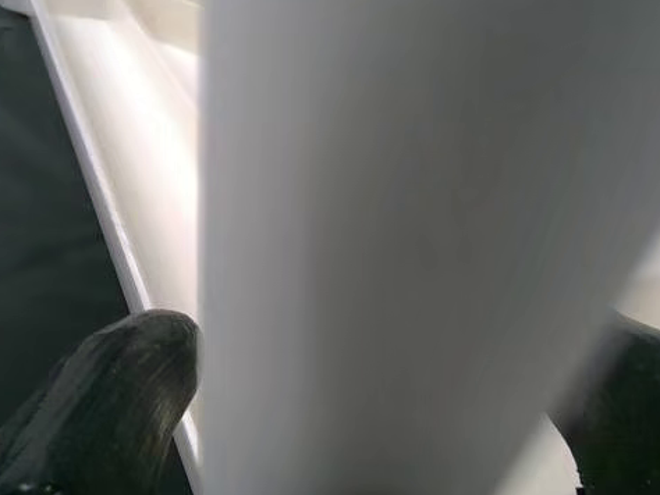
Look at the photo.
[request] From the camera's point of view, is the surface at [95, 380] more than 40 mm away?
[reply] Yes
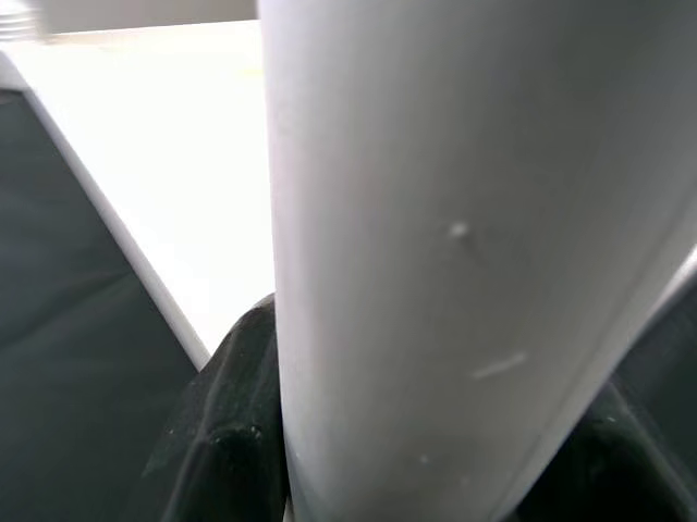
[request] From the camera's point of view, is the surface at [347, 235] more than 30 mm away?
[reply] Yes
